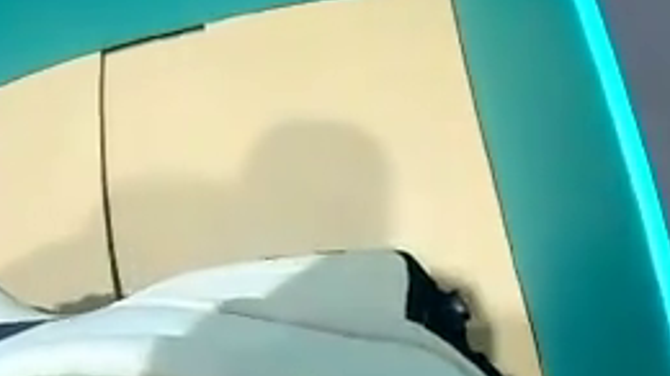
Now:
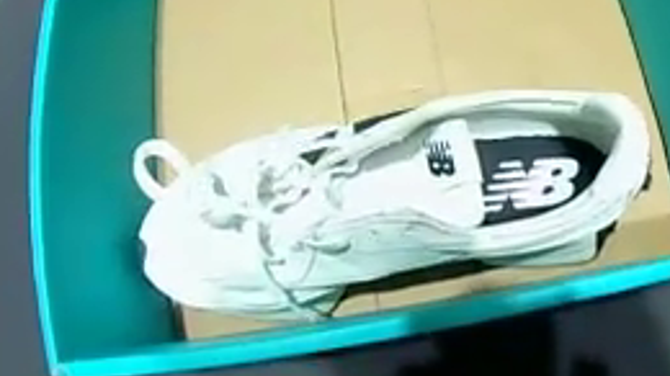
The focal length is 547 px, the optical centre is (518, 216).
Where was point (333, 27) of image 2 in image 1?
[103, 179]
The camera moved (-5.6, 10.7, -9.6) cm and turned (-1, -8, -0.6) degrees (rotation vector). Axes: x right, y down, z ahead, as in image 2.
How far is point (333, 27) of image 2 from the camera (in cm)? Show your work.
Same point in image 1: (103, 179)
Lens distortion: too large to triangulate
Depth by eye ≈ 35.1 cm
